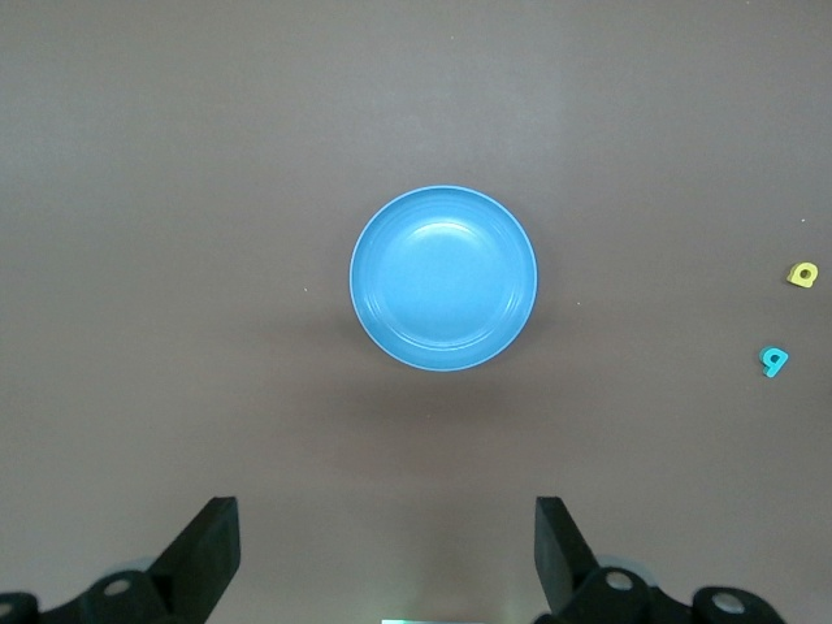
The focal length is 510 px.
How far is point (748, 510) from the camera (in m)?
0.60
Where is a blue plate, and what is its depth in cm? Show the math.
Location: (443, 272)
Endpoints: (350, 278), (536, 278)
Apparent size = 536 - 350 = 186 px
Actual size ≈ 19.6 cm
Depth = focal length × actual size / apparent size = 510 × 19.6 / 186 = 53.7 cm
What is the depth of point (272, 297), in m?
0.56
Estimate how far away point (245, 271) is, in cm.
56.0
